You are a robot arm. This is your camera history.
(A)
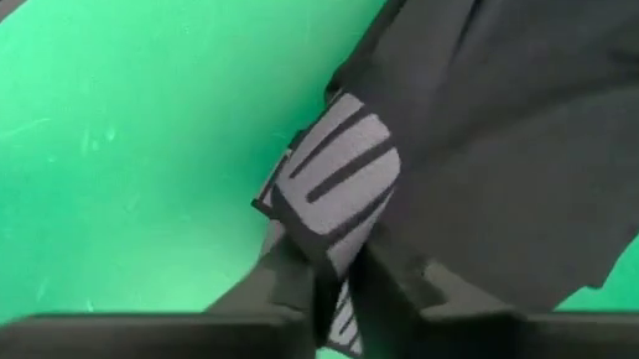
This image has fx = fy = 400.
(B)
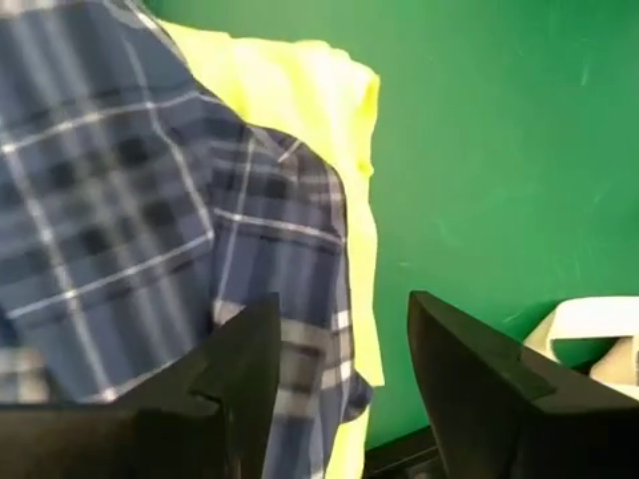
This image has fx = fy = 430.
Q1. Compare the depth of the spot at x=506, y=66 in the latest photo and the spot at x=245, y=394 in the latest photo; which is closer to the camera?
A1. The spot at x=245, y=394 in the latest photo.

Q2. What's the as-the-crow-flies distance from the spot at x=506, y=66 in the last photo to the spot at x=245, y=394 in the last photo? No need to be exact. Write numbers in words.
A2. Two hundred thirty-six millimetres.

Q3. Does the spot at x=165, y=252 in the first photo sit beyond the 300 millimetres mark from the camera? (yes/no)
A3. No.

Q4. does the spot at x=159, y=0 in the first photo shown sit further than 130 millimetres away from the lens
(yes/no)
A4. Yes.

